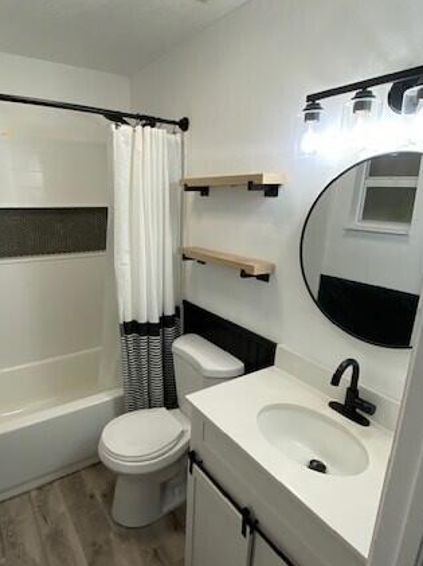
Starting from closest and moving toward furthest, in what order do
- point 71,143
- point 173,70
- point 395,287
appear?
point 395,287 → point 173,70 → point 71,143

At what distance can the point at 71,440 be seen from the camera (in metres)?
1.93

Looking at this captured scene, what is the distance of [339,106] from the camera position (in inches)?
51.3

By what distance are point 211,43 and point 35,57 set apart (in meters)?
1.15

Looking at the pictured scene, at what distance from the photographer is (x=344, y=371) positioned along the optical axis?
1.31m

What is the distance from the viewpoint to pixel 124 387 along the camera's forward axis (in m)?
2.05

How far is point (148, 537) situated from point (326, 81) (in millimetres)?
2108

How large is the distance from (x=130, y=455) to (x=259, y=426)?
67 cm

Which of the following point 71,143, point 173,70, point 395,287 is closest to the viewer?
point 395,287

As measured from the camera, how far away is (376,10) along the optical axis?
119 cm

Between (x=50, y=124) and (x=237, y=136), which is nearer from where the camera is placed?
(x=237, y=136)

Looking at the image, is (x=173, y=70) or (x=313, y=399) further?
(x=173, y=70)

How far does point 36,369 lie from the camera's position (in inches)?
97.3

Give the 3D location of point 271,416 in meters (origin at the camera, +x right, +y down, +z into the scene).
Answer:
(0.22, 0.50, 1.36)

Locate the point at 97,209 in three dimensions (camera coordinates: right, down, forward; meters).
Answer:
(-0.87, -0.55, 2.57)

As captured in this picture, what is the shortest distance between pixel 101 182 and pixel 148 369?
4.68ft

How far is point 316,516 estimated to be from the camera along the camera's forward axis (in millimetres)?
906

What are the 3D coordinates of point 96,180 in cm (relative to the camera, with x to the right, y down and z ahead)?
(-86, -75, 251)

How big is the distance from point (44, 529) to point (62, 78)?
104 inches

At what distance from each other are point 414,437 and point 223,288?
141 centimetres

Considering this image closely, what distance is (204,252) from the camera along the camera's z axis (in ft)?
6.02

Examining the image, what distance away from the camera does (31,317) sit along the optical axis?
242 centimetres

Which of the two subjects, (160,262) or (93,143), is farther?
(93,143)
